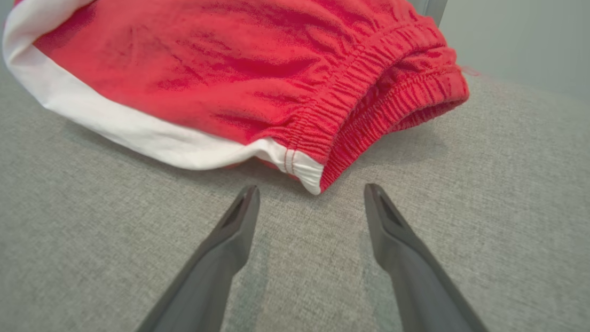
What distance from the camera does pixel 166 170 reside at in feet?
0.53

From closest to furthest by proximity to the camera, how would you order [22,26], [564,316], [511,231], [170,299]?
[170,299]
[564,316]
[511,231]
[22,26]

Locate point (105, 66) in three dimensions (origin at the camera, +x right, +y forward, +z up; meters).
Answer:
(-0.112, 0.156, 0.059)

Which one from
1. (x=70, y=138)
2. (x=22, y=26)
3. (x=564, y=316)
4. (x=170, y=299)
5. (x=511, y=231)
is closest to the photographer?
(x=170, y=299)

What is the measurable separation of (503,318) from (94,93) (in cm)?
23.9

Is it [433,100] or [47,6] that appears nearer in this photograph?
[433,100]

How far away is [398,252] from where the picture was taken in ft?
0.25

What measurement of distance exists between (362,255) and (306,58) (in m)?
0.10

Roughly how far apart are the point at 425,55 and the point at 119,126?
0.545ft

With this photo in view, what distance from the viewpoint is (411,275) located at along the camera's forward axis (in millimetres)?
70

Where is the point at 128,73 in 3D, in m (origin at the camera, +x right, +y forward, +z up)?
(-0.096, 0.151, 0.053)

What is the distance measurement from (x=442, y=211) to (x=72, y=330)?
0.582 feet

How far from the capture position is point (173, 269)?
121 mm

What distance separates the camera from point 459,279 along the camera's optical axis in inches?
4.28

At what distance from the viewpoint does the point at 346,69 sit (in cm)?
11.6

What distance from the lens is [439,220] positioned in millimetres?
128

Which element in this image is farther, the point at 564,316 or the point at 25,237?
the point at 25,237

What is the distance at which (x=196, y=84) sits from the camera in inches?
5.53

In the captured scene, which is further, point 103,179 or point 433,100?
point 103,179

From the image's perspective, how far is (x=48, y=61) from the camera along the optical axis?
16.2 cm

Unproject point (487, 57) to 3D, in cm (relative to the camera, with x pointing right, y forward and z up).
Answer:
(34.0, 44.8, 19.2)

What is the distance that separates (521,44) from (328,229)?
50.6 cm

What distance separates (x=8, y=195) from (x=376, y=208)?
21.3 centimetres
